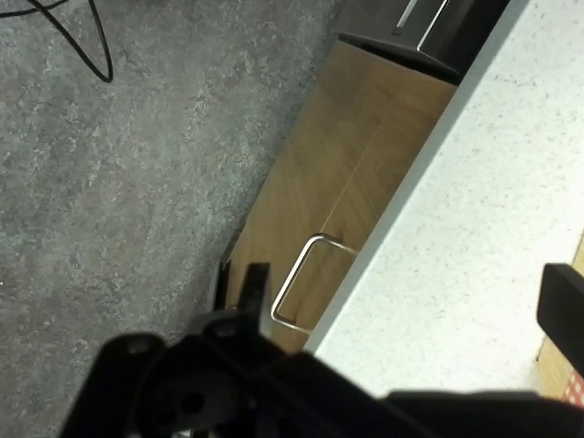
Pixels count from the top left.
quick q: the spot at pixel (491, 111) farther from cam than the spot at pixel (38, 307)? Answer yes or no. Answer: No.
what is distance of the spot at pixel (419, 173) to the camera
Answer in cm. Answer: 36.2 cm.
Is the spot at pixel (192, 62) or is the spot at pixel (345, 315) the farther one from the camera? Answer: The spot at pixel (192, 62).
